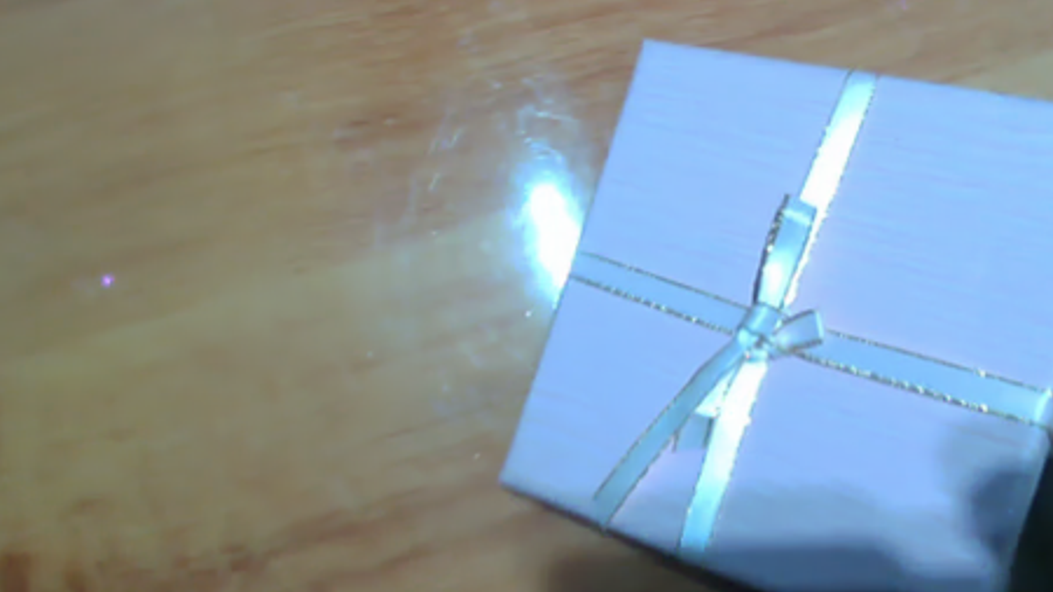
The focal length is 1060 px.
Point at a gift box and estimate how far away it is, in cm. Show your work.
Location: (852, 239)
Opposite edges: (739, 578), (904, 81)
Size in the image = √((904 − 739)² + (578 − 81)²) = 524 px
Real size ≈ 15.0 cm
Distance = focal length × real size / size in the image = 1060 × 15.0 / 524 = 30.3 cm
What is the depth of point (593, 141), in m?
0.37
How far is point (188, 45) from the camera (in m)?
0.37
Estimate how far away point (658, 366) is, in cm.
32.2
